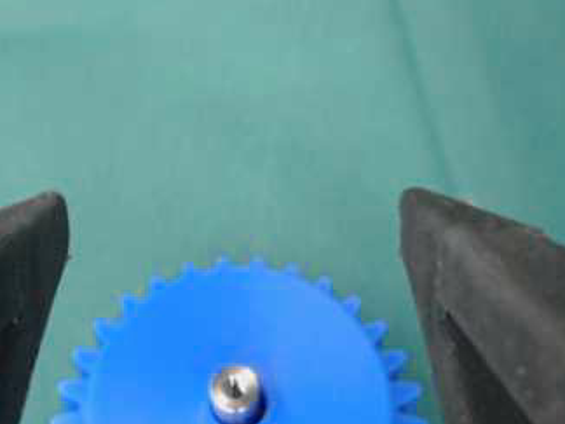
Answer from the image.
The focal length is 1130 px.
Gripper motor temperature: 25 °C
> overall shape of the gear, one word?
Round
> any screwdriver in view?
No, there's no screwdriver in view.
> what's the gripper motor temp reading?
The gripper motor temperature reads 25 °C.
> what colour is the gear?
Bright blue
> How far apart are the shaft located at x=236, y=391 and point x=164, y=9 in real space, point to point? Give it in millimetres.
It's about 158 mm.
